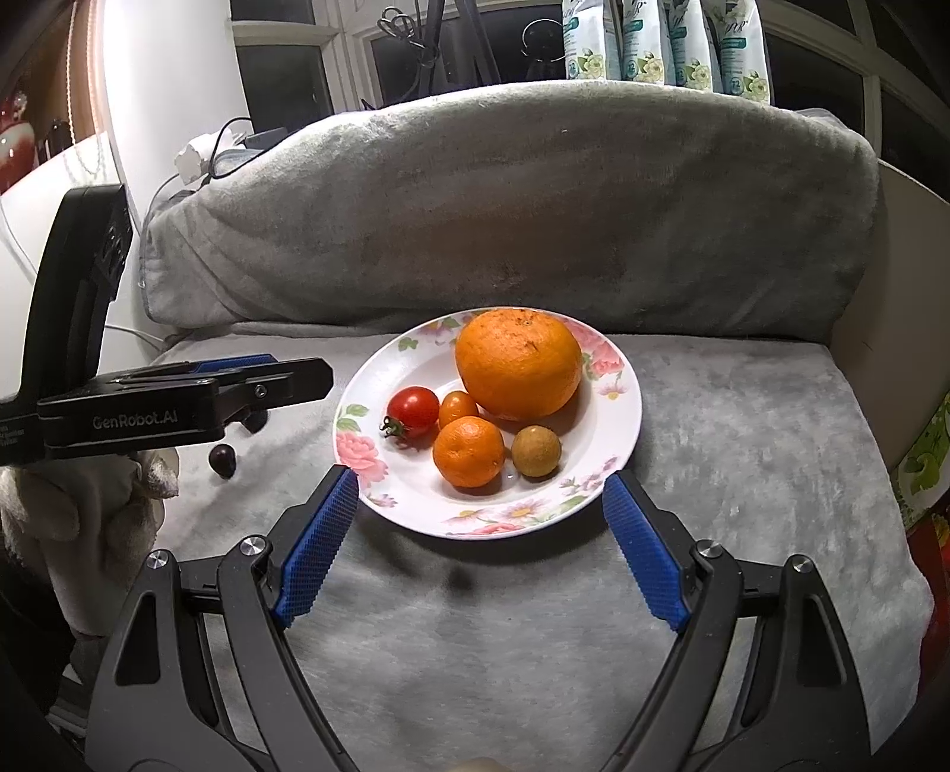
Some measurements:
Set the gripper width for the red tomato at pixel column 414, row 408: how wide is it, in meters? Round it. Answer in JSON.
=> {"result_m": 0.03}
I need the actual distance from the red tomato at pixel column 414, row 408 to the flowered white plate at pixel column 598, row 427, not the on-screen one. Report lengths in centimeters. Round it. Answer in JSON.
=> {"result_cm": 11}
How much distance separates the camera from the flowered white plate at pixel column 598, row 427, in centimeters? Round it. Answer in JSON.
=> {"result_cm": 19}
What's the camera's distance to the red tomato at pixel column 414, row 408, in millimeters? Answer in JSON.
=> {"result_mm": 214}
